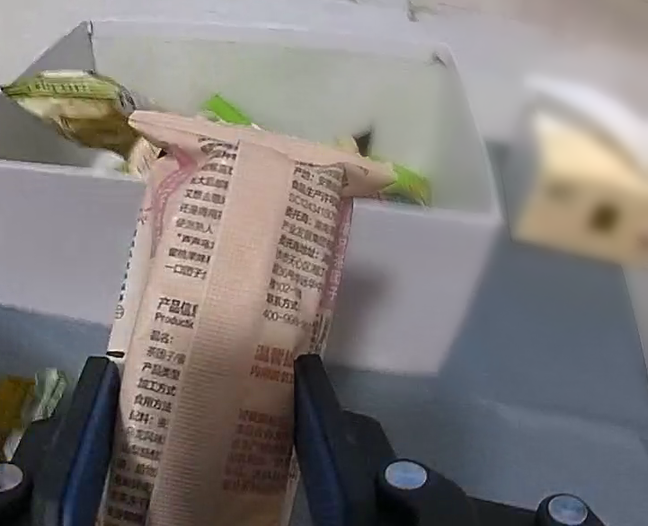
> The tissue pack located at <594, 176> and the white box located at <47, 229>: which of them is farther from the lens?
The tissue pack
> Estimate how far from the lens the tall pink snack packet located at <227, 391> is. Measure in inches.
About 3.9 inches
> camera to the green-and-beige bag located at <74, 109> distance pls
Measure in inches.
About 10.9 inches
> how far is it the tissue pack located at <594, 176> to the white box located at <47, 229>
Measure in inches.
About 14.0 inches
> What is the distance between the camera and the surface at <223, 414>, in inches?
About 3.9 inches
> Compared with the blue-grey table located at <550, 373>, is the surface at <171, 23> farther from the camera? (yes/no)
Yes
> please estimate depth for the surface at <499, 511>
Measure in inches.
About 3.0 inches
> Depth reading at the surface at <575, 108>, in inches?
About 14.2 inches
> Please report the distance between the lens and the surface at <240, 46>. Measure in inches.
About 15.2 inches
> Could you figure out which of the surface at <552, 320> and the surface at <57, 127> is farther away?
The surface at <552, 320>
